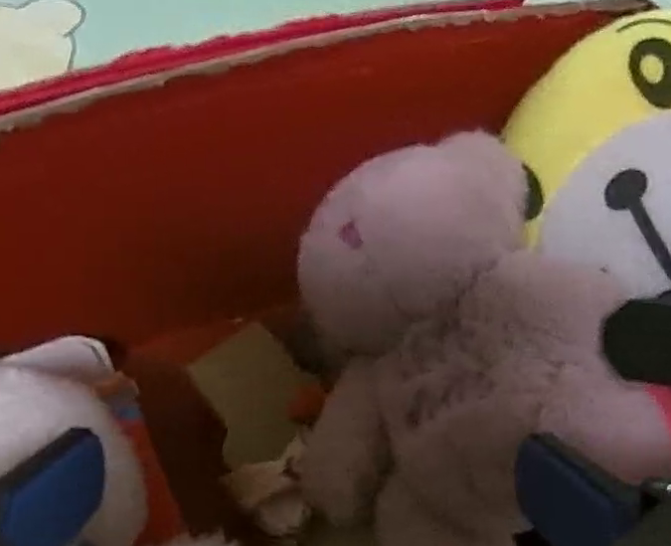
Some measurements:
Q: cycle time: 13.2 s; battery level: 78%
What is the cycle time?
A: 13.2 s
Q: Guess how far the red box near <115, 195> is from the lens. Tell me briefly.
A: 21 cm.
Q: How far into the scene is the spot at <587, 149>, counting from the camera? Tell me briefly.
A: About 19 cm from the camera.
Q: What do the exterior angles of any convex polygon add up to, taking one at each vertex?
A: They add up to 360 degrees.
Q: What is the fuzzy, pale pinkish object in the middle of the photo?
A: A plush toy
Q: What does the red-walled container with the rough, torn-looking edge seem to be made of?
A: Cardboard
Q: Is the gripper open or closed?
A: Open
